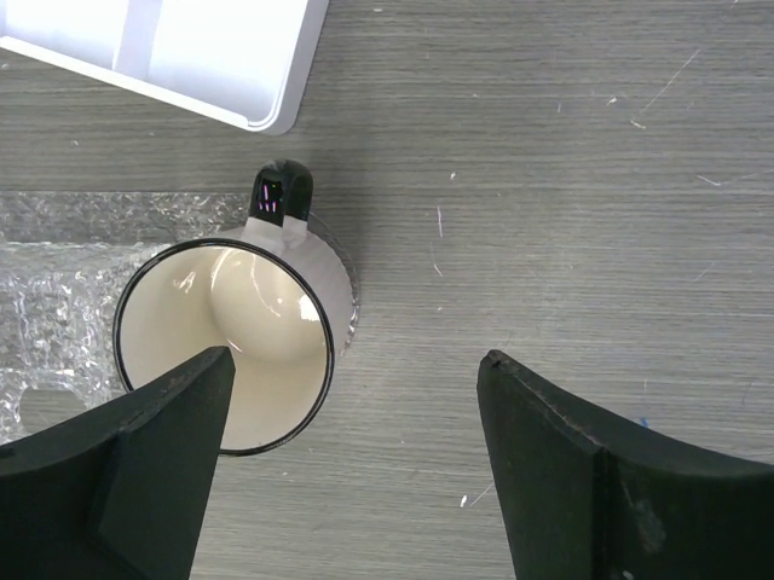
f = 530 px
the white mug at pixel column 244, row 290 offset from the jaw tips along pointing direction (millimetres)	105
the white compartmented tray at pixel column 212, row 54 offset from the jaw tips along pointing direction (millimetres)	188
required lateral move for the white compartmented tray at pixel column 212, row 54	left
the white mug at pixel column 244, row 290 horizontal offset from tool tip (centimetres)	left 6.0
